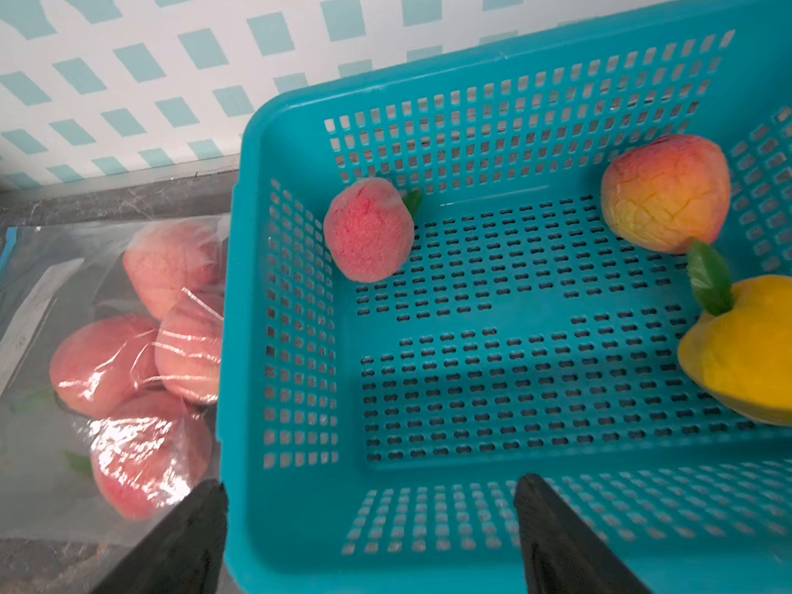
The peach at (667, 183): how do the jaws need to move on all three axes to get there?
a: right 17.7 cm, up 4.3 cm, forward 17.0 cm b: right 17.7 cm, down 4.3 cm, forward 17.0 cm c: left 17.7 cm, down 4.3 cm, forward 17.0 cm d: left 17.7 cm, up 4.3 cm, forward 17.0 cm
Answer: a: right 17.7 cm, up 4.3 cm, forward 17.0 cm
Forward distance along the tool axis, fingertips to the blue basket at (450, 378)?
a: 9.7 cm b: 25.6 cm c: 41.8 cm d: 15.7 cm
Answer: d: 15.7 cm
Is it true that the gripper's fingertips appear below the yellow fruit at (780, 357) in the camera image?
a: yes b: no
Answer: a: yes
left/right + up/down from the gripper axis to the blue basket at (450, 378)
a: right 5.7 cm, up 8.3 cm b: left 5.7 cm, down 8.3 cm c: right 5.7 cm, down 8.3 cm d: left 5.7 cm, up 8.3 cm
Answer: c: right 5.7 cm, down 8.3 cm
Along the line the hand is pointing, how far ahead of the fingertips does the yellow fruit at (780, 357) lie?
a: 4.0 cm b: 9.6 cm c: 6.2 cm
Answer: b: 9.6 cm
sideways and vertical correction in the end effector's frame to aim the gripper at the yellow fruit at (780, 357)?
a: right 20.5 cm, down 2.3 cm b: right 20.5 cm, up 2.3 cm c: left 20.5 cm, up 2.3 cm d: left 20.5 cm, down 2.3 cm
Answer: a: right 20.5 cm, down 2.3 cm
